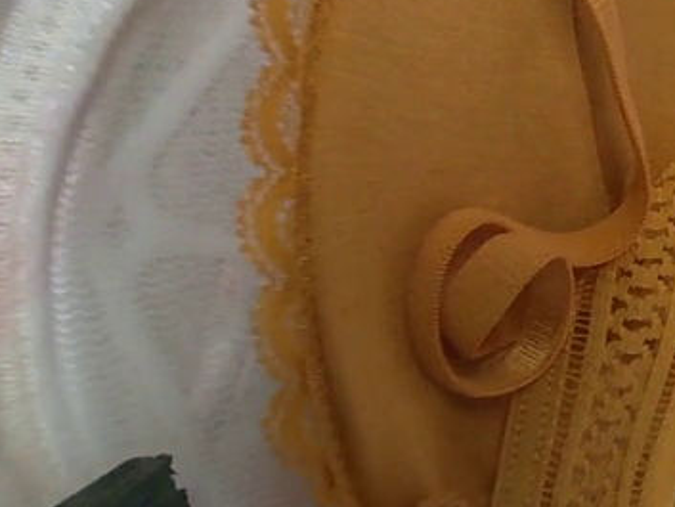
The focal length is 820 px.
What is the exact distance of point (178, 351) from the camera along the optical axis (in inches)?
5.35

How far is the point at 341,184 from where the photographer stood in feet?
0.372

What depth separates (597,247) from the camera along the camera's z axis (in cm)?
12.1

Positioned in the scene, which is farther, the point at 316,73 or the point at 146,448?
the point at 146,448

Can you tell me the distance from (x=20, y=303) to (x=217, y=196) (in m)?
0.032

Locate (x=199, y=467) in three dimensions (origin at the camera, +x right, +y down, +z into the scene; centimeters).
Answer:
(-2.1, 3.3, 13.7)

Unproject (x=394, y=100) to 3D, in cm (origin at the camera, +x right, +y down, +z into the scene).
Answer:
(0.8, -2.1, 11.4)

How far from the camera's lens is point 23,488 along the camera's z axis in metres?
0.126

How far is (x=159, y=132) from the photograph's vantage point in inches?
5.21

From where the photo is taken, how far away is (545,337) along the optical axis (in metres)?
0.122

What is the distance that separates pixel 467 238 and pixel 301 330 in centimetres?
2.6

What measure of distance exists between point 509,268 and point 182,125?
0.056 metres

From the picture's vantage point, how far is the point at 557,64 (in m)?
0.123

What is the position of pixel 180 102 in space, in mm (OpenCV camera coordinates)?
(-24, -24, 133)

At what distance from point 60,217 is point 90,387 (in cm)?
2.5

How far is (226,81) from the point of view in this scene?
136 mm

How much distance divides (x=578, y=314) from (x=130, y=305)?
6.8cm

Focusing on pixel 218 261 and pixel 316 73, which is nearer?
pixel 316 73

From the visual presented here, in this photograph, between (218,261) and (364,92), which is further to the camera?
(218,261)

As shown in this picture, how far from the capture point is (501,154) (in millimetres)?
121

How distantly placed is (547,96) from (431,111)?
21mm
